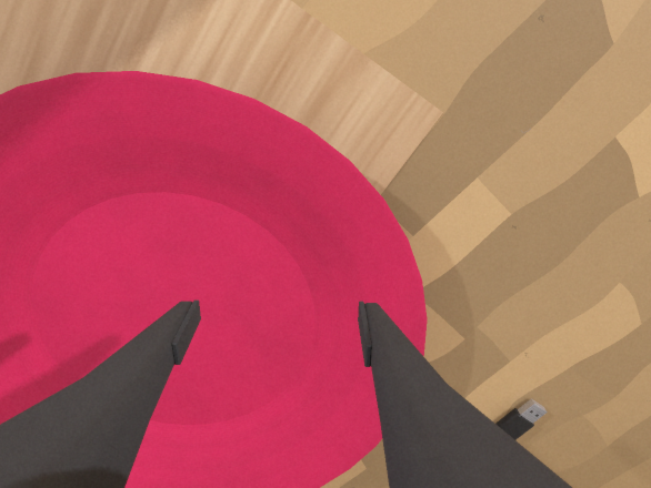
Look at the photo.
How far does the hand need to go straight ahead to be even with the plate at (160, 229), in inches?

3.8 inches.

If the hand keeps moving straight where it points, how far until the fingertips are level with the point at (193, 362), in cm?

9.8 centimetres.

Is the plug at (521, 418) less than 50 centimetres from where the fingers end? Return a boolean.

True

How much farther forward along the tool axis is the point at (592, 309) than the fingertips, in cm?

10.9 centimetres.

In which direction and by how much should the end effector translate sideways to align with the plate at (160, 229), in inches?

2.7 inches to the left.

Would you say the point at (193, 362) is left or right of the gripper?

Left.

